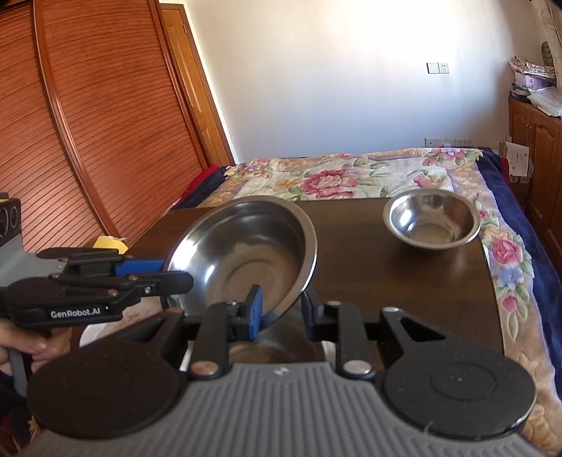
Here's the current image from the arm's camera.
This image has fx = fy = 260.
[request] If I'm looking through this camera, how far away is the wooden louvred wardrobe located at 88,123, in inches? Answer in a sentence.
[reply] Looking through the camera, the wooden louvred wardrobe located at 88,123 is about 29.8 in away.
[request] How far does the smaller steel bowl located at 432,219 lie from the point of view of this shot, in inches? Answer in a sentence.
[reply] From the lens, the smaller steel bowl located at 432,219 is about 12.2 in away.
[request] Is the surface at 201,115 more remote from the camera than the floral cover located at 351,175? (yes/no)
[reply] yes
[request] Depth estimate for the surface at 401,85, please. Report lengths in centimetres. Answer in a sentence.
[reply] Relative to the camera, the surface at 401,85 sits at a depth of 154.2 cm.
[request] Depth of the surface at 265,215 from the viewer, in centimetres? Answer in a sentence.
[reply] In camera coordinates, the surface at 265,215 has a depth of 18.7 cm.
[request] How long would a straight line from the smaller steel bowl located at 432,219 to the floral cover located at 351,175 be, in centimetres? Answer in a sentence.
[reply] From the smaller steel bowl located at 432,219 to the floral cover located at 351,175 it is 85.7 cm.
